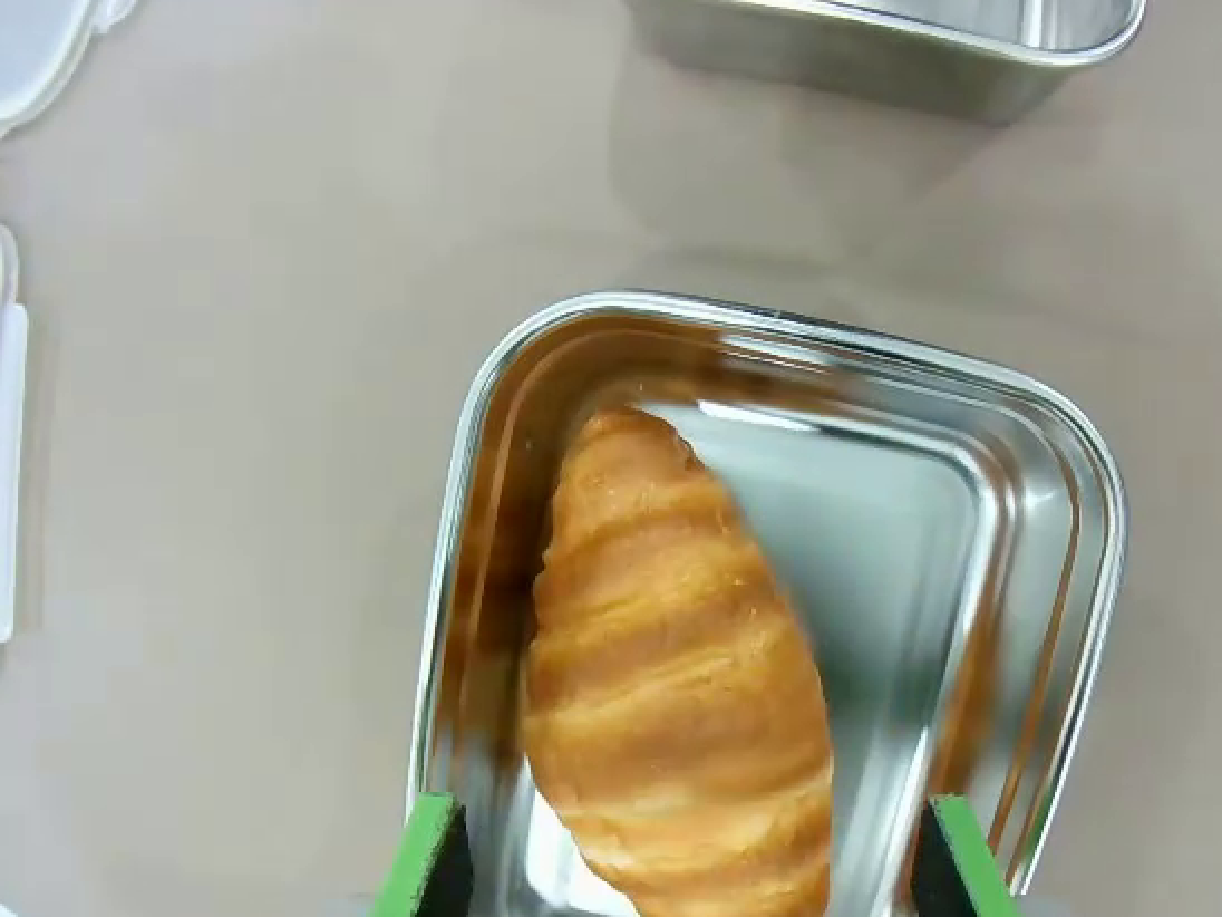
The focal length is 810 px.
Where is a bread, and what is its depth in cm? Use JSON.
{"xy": [676, 712], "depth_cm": 16.1}
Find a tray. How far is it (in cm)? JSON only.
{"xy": [933, 503], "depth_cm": 19.0}
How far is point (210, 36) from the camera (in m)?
0.189
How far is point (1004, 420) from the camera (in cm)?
15.6
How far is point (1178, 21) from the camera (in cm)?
16.8
